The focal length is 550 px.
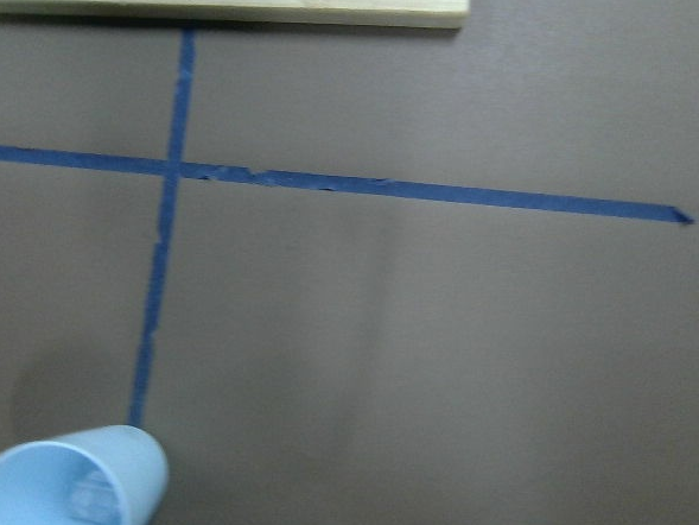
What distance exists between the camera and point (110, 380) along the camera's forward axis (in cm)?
33.3

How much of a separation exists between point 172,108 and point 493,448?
11.30 inches

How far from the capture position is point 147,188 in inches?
13.43

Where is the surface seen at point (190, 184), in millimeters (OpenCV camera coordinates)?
(-100, -49, 341)

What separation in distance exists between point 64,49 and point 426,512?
0.366m

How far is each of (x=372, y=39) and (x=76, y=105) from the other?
193 millimetres

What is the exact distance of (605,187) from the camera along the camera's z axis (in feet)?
1.113

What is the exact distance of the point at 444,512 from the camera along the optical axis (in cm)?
32.7

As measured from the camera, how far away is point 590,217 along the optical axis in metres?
0.338

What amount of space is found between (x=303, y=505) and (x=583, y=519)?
0.540ft

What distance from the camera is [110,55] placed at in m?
0.347

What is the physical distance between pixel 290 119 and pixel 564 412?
0.244 metres

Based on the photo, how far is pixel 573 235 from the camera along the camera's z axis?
33.8 cm

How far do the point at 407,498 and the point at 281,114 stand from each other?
245mm

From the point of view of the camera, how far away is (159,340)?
1.099ft

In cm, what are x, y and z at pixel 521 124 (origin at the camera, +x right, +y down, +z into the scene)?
(10.7, -8.6, 34.2)

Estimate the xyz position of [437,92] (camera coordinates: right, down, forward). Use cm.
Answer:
(5.5, -10.7, 34.4)

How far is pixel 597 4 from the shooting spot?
13.67 inches
